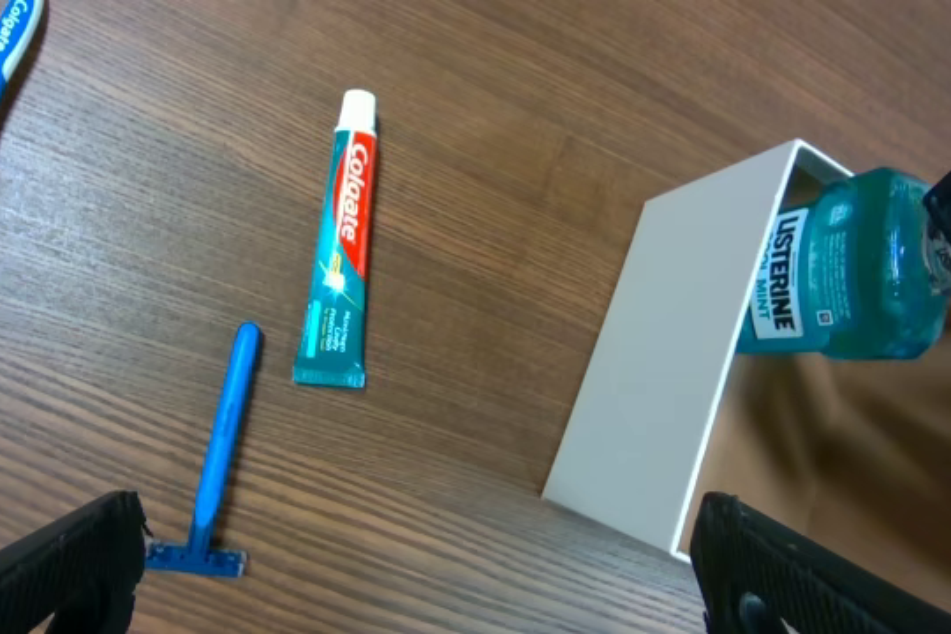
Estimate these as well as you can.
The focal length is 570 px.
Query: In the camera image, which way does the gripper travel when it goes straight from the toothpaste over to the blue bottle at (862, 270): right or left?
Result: right
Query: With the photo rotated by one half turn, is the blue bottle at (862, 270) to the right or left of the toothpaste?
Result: left
